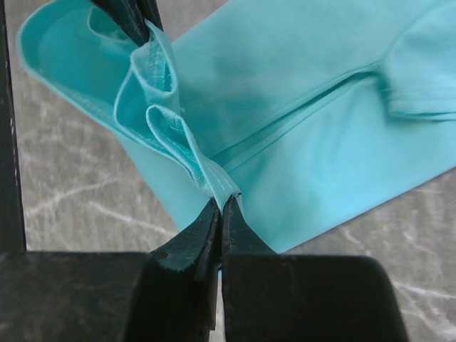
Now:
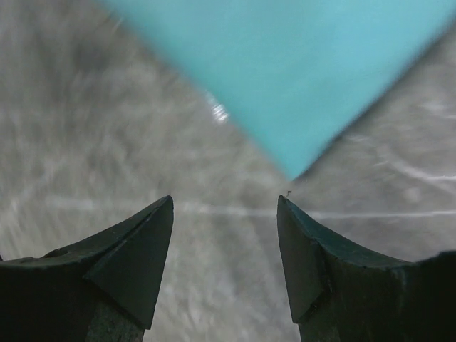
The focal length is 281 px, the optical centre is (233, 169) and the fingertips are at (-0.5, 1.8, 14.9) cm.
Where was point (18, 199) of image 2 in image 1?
[64, 194]
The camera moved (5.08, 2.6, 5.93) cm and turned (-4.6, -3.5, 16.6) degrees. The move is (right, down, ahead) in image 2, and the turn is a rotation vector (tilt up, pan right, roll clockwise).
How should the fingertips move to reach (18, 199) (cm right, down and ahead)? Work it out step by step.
In image 1: (64, 194)
Lens distortion: small
Without the rotation = (64, 194) rotated by (4.6, 3.5, -16.6) degrees = (98, 214)
Parallax in x = 98 - 18 = 80 px
Pixels from centre = 98 - 233 = -135 px
Depth = (focal length × move right - pixels from centre × move ahead) / parallax = (281 × 5.08 - (-135) × 5.93) / 80 = (1427.48 - (-800.55)) / 80 = 2228.03 / 80 = 27.9 cm
Right of the camera ≈ -21.6 cm
Down from the camera ≈ 3.0 cm
From the fingertips = (right, down, depth) - fingertips = (-21.6, 3.0, 27.9) - (-0.5, 1.8, 14.9) = (-21.1, 1.2, 13.0) cm
If I closed now, would that point be between the fingertips? no
